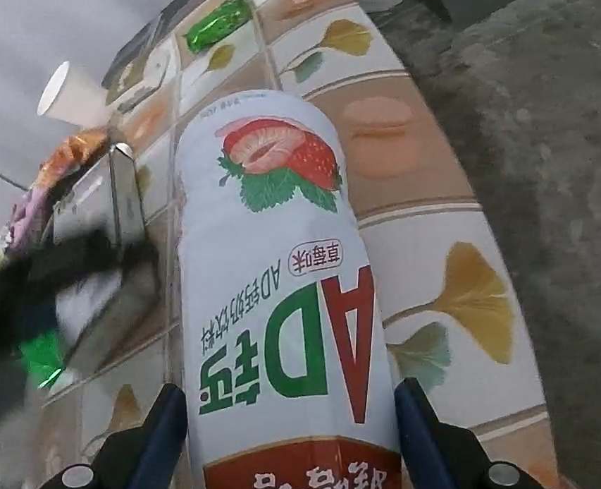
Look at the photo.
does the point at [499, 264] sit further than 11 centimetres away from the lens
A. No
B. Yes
B. Yes
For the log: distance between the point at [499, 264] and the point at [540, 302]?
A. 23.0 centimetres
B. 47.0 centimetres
B. 47.0 centimetres
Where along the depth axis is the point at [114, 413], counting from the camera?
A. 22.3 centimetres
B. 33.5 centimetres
A. 22.3 centimetres
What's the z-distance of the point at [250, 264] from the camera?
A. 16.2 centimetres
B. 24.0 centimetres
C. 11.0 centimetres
C. 11.0 centimetres
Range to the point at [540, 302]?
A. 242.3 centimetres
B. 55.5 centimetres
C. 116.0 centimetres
B. 55.5 centimetres
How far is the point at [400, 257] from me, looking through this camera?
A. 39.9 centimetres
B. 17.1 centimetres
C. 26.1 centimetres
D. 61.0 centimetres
B. 17.1 centimetres
